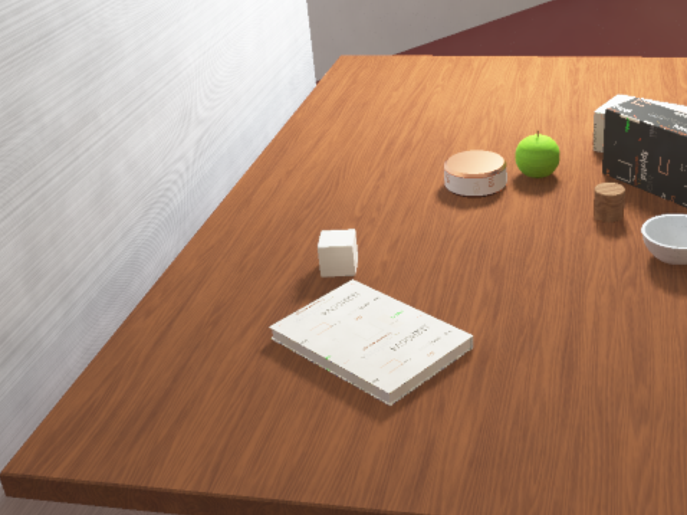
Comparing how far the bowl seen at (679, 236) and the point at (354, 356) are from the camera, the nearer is the point at (354, 356).
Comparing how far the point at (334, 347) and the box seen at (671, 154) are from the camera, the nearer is the point at (334, 347).
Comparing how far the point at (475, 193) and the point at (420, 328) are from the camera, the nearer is the point at (420, 328).
